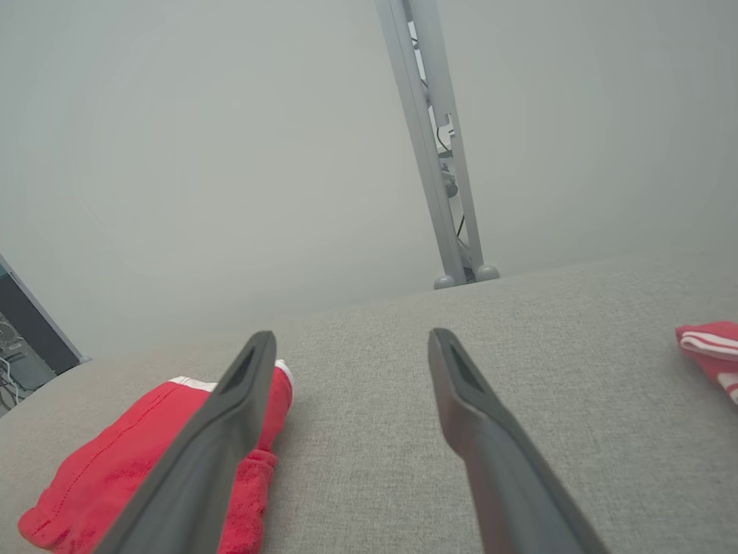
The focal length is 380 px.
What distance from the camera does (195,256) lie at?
77.1 cm

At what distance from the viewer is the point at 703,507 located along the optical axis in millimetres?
155

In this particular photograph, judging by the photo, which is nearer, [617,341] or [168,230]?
[617,341]

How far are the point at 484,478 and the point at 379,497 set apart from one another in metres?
0.165

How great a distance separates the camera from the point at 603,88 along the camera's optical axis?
21.99 inches

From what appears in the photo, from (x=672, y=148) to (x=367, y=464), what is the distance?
24.77 inches

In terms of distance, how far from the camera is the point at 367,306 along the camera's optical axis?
448mm

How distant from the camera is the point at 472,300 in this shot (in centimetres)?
37.5

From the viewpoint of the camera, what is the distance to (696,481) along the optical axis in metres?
0.166

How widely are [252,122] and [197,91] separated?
0.338 ft

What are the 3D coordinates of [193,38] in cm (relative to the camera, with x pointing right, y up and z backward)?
(-28.1, 38.1, -61.3)

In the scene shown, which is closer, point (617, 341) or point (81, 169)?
point (617, 341)

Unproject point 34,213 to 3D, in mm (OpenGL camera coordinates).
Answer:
(-706, 136, -761)

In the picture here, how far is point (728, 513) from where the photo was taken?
5.92 inches

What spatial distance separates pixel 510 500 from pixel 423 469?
0.169 m

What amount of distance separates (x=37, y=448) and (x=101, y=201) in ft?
1.738

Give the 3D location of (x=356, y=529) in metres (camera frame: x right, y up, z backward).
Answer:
(-0.007, -0.139, -0.196)

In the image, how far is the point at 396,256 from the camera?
27.88 inches

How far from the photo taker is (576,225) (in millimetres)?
637

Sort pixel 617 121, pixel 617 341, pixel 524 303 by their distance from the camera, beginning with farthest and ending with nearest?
pixel 617 121, pixel 524 303, pixel 617 341

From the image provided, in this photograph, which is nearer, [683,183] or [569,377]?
[569,377]

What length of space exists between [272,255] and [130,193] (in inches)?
11.87

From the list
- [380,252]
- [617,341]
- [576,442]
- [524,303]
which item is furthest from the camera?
[380,252]
